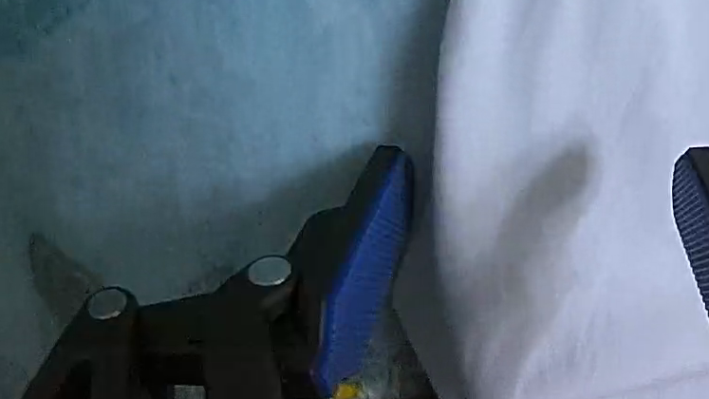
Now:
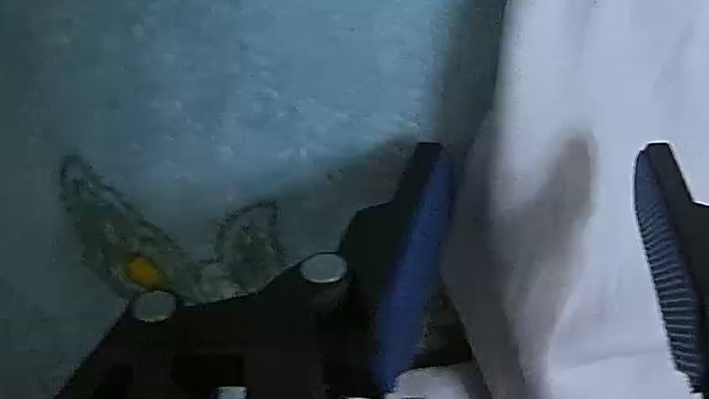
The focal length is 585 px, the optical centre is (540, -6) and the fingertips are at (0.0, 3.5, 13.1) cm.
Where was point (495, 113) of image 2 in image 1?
[439, 174]
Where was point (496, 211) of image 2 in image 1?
[451, 264]
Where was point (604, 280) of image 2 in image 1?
[572, 328]
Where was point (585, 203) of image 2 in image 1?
[544, 254]
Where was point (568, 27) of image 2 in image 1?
[512, 80]
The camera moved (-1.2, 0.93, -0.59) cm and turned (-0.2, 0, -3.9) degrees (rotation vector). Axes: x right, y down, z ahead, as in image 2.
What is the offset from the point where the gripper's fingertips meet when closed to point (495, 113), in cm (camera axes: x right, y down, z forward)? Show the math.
Same point in image 1: (439, 174)
Lens distortion: small
Corrected for the turn = (439, 174) rotated by (0.2, 0, 3.9) degrees = (427, 164)
Shift in x = 427 - 495 = -68 px
Pixels from centre = 427 - 540 = -113 px
Depth = (focal length * move right - pixels from centre * move ahead) / shift = (585 * (-1.2) - (-113) * (-0.59)) / (-68) = (-702 - 66.67) / (-68) = -768.67 / (-68) = 11.3 cm
Right of the camera = (x - centre x) * depth / focal length = (495 - 540) * 11.3 / 585 = -0.9 cm
Down from the camera = (y - centre y) * depth / focal length = (113 - (-6)) * 11.3 / 585 = 2.3 cm
From the fingertips = (right, down, depth) - fingertips = (-0.9, 2.3, 11.3) - (0.0, 3.5, 13.1) = (-0.9, -1.2, -1.8) cm
Would closing now pinch that exact spot? maybe
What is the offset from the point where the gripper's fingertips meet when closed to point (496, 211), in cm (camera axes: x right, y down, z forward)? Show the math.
Same point in image 1: (451, 264)
Lens distortion: too large to triangulate
Depth: about 11.5 cm
Right of the camera: about -0.9 cm
Down from the camera: about 4.5 cm
From the fingertips = (right, down, depth) - fingertips = (-0.9, 4.5, 11.5) - (0.0, 3.5, 13.1) = (-0.9, 1.0, -1.6) cm
Would closing now pinch that exact spot? yes
